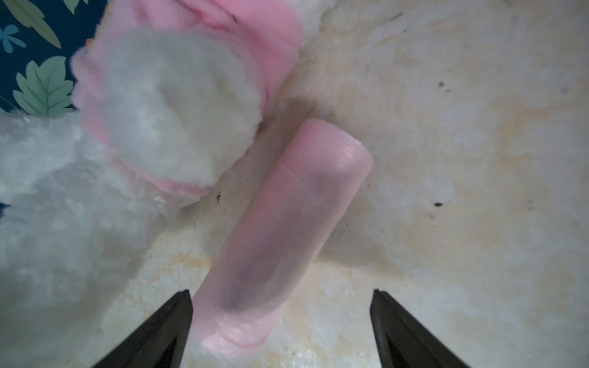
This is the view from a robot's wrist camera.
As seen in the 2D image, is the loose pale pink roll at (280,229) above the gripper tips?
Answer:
Yes
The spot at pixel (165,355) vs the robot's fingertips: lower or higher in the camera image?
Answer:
Lower
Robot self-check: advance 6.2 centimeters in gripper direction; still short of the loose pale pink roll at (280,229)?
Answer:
No
